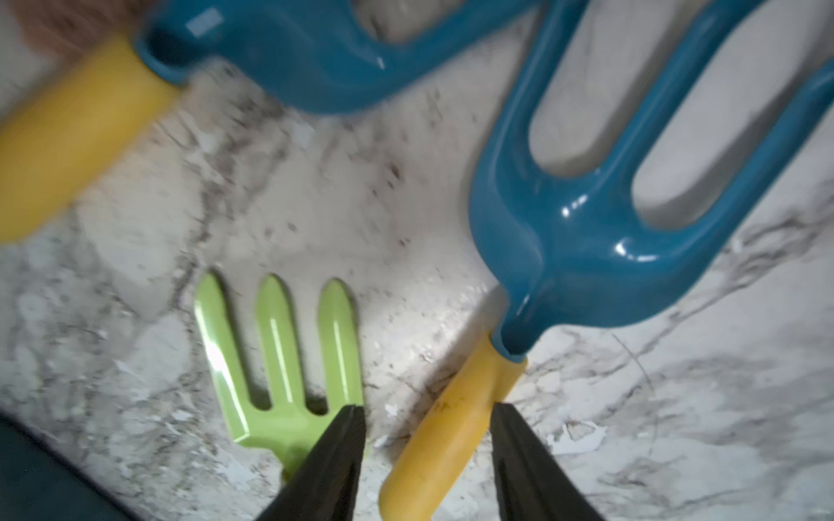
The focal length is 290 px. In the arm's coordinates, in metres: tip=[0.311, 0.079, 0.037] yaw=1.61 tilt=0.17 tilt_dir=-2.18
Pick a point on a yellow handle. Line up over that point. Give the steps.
Yellow handle: pixel (458, 427)
Going straight down, the gripper lands at: (429, 362)
Gap right in the picture ≈ 0.013 m
Gap up in the picture ≈ -0.011 m
Picture right, in the arm's axes = (cos(yaw), sin(yaw)) = (cos(1.61), sin(1.61)) = (-0.039, 0.999)
Picture up, in the arm's axes = (-sin(yaw), cos(yaw)) = (-0.999, -0.039)
Move = gap right · picture right + gap up · picture up = 0.013 · (-0.039, 0.999) + (-0.011) · (-0.999, -0.039) = (0.010, 0.013) m
Target = tip + move = (0.311, 0.079) + (0.010, 0.013) = (0.321, 0.092) m
Distance to move = √(0.010² + 0.013²) = 0.016 m
Already lined up (within 0.02 m)? 0.016 < 0.02, so yes
